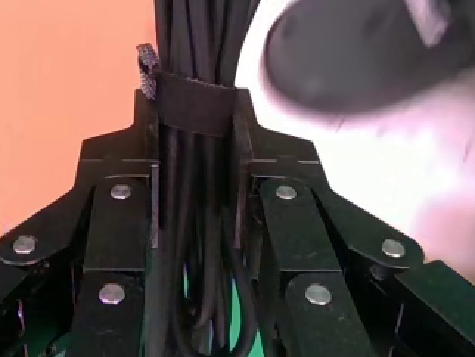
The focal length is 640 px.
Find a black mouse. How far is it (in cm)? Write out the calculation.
Location: (366, 43)
Opposite edges: (275, 87), (437, 3)
Apparent size = sqrt((437 - 275)^2 + (87 - 3)^2) = 182 px
Actual size: about 7.6 cm
Depth = focal length * actual size / apparent size = 640 * 7.6 / 182 = 26.7 cm
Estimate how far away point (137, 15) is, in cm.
31.4
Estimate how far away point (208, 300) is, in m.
0.154
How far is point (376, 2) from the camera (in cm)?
26.5
